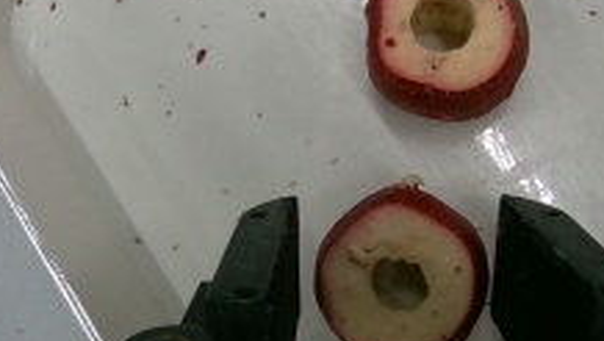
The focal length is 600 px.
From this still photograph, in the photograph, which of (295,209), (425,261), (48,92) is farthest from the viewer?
(48,92)

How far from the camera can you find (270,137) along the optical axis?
0.420 ft

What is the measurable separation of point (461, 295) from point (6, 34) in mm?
118

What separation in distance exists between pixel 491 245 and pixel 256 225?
49 millimetres

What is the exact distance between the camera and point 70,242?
0.127 metres

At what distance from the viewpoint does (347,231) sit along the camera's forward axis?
0.101 metres

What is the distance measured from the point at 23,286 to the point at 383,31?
0.324 feet

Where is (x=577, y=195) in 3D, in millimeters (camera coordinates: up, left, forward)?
(-5, -53, 112)

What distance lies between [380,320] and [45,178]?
0.079m

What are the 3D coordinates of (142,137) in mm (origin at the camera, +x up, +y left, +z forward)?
(7, 35, 135)

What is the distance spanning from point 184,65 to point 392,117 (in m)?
0.047

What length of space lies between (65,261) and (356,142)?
63 millimetres

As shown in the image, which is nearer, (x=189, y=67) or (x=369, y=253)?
(x=369, y=253)

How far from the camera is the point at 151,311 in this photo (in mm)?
127

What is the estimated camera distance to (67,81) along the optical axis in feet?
0.465

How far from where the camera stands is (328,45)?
0.128m

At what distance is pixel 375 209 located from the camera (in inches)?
3.96

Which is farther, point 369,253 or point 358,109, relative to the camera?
point 358,109

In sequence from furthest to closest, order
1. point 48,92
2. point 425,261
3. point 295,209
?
point 48,92
point 295,209
point 425,261

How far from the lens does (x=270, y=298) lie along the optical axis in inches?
2.99

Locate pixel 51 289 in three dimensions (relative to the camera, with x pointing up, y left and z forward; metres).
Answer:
(-0.027, 0.056, 0.138)

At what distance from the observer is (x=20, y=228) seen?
0.142 metres

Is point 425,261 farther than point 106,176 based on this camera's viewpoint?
No
